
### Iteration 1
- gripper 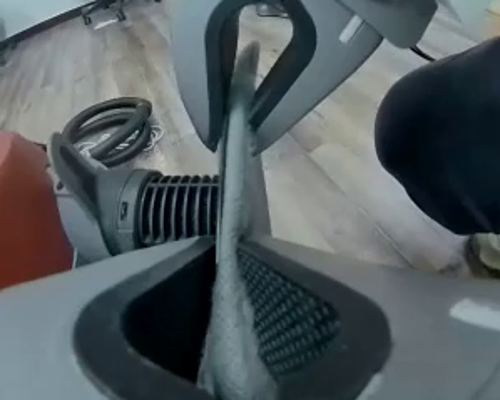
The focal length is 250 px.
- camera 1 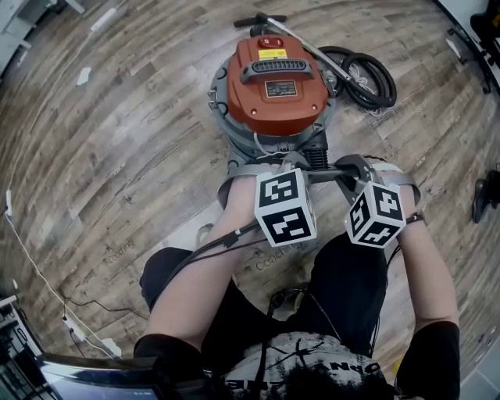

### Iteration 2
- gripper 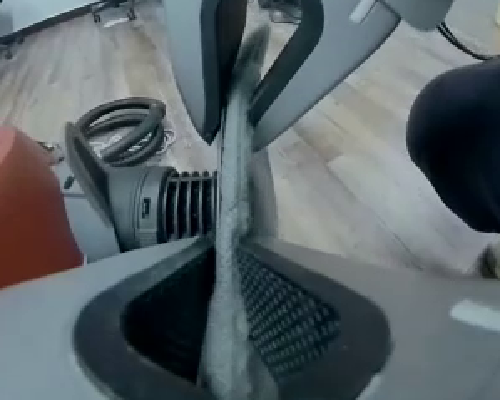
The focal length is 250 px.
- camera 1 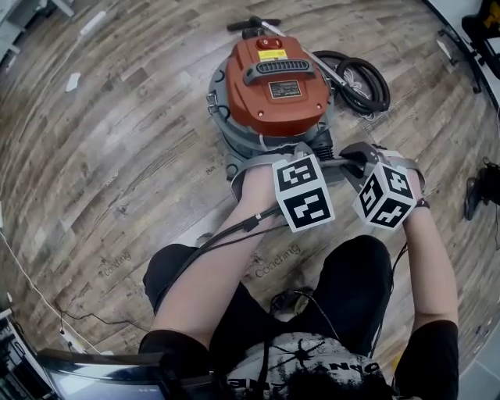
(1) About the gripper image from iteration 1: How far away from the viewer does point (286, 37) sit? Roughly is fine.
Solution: That's 99 centimetres.
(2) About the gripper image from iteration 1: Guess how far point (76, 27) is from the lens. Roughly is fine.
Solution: The depth is 139 centimetres.
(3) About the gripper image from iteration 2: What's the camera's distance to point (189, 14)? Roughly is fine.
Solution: Close to 9 centimetres.
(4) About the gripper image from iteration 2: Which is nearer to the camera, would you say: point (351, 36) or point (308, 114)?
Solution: Going with point (351, 36).
